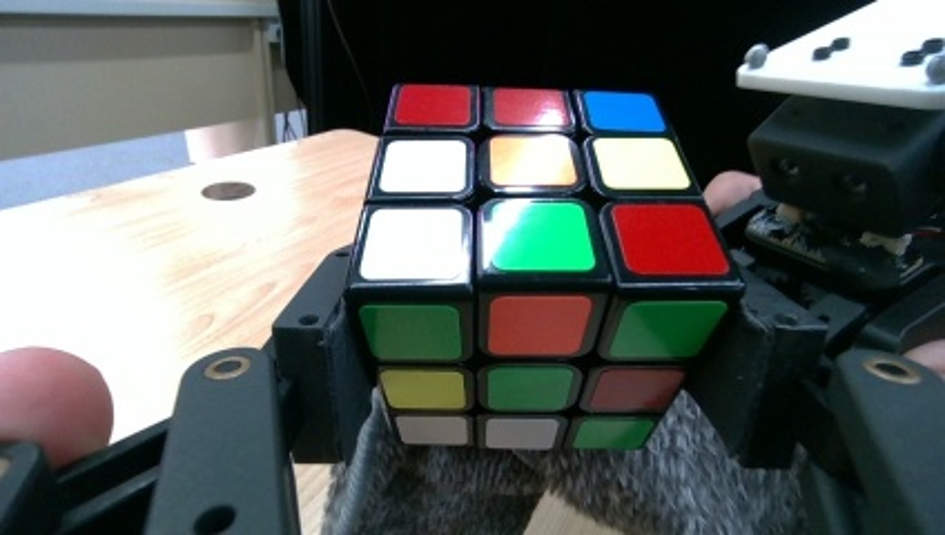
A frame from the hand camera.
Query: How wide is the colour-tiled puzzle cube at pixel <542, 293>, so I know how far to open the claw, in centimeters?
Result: 6.0
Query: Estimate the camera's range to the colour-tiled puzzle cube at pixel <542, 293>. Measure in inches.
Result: 2.9
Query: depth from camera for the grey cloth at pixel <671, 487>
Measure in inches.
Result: 5.0
